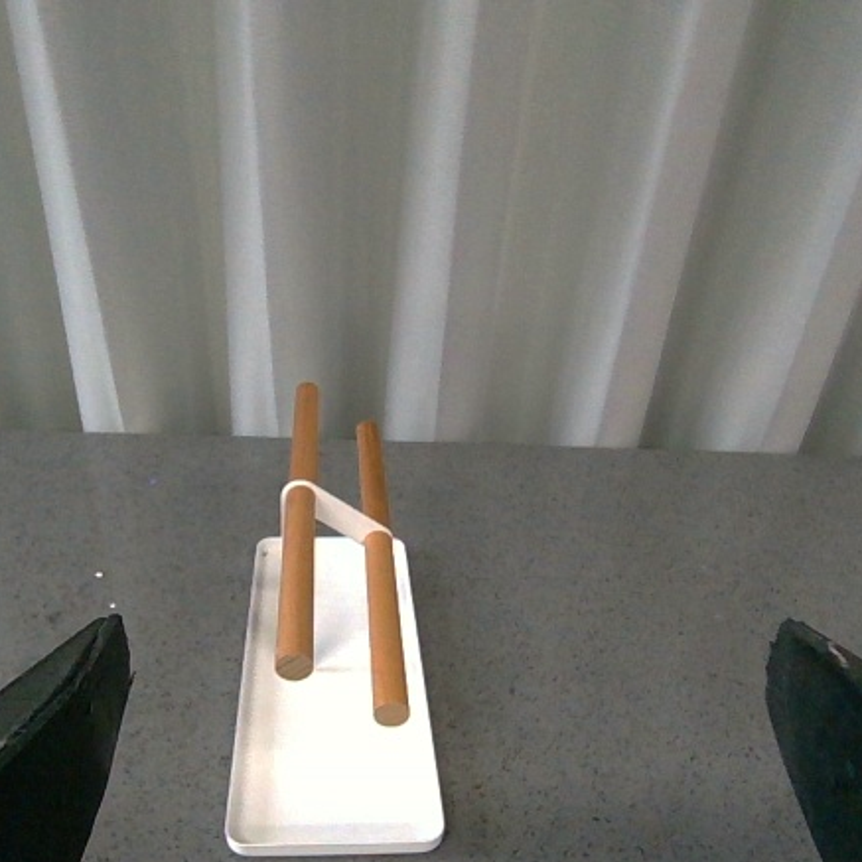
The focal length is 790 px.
1. how far sideways is the flat white tray located at 330,788 from the tool tip
Options: 2.8 centimeters left | 2.8 centimeters right
2.8 centimeters left
2. Self-check: in my camera frame, up or down to aim at the flat white tray located at 330,788?
Options: down | up
down
3. Is the flat white tray located at 330,788 beyond where the jaws end up after a 10 centimeters advance along their pointing direction?
Options: Yes | No
Yes
